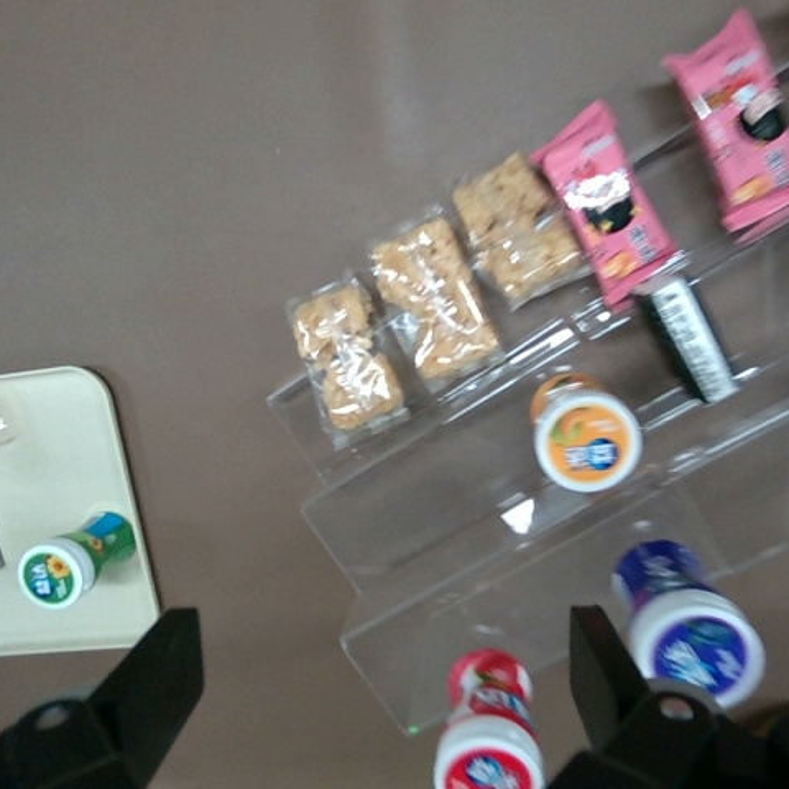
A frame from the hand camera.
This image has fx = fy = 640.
> how do i move the hand so it points straight at the blue-lidded canister at pixel [692, 636], left/right and up/down
Report lengths in centimeters. Roughly is fine. Tell me briefly.
Go 13 cm to the right and 8 cm down.
> Going 20 cm along the direction the fingers point: short of the blue-lidded canister at pixel [692, 636] still? Answer yes or no.
No.
